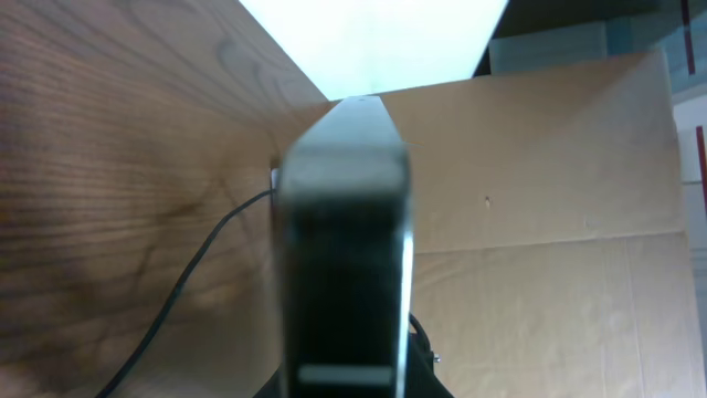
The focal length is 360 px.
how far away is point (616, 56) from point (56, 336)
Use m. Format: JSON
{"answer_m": 1.012}
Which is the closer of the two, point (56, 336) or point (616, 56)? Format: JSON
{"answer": "point (56, 336)"}
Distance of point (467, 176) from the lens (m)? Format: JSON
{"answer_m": 0.857}
